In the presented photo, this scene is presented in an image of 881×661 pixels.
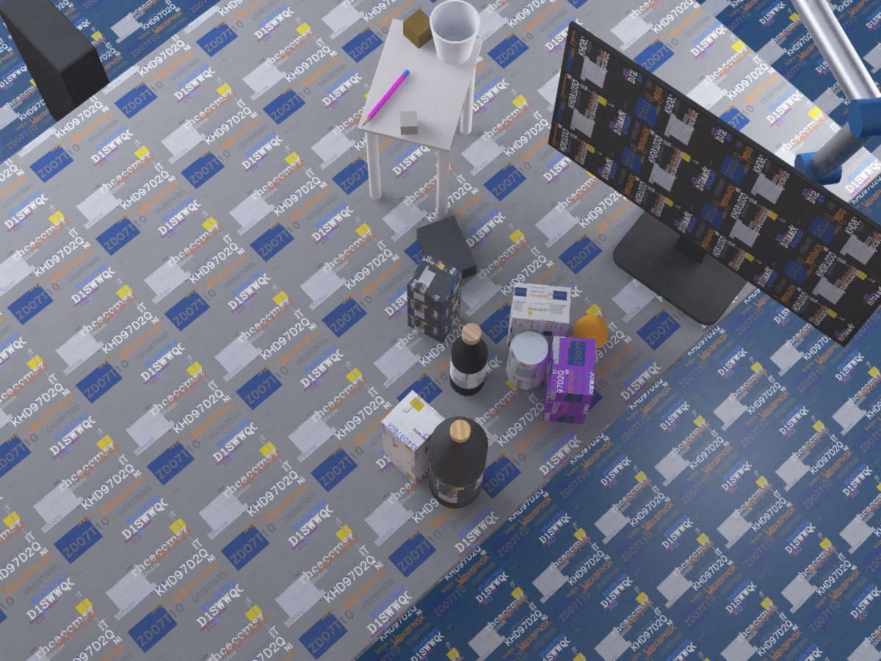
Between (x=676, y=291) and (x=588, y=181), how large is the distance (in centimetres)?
26.3

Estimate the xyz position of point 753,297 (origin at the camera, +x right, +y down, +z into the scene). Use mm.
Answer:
(771, -82, 3438)

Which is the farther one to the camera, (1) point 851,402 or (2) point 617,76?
(1) point 851,402

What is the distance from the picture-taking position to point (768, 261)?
89.38 inches

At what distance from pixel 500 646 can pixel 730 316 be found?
982mm

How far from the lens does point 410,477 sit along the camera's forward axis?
231.5 cm

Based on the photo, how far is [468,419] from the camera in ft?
6.931

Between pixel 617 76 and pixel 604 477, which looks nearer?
pixel 617 76

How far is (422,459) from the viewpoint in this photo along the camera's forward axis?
2.233 m

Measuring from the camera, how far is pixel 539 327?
228.6 cm

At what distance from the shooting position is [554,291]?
227.3 cm

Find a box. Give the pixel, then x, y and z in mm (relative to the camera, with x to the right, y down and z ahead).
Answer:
[539, 311], at (161, -32, 2261)

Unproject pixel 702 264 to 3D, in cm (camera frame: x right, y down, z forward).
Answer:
(46.2, -11.6, 245.6)

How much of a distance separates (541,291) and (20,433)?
0.903 metres

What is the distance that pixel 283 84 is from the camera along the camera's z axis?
2.584m

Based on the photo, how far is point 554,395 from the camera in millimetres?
2230

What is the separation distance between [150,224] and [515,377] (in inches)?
27.96
